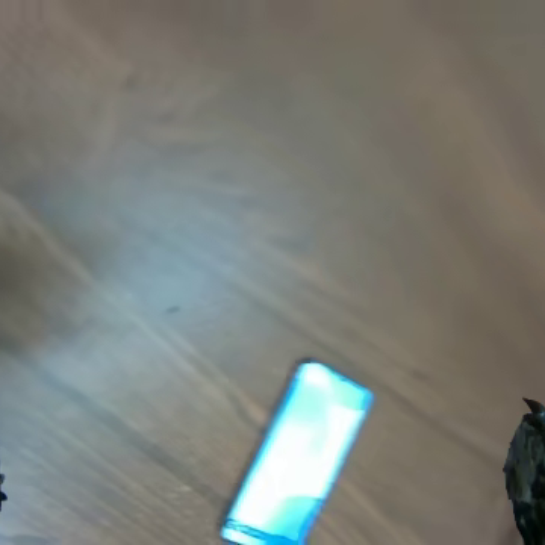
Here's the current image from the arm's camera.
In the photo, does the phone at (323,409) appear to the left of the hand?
No.
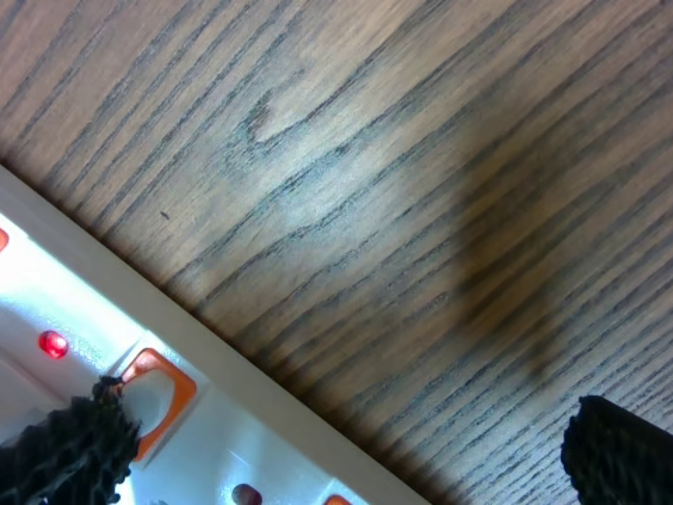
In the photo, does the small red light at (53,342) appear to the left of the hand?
Yes.
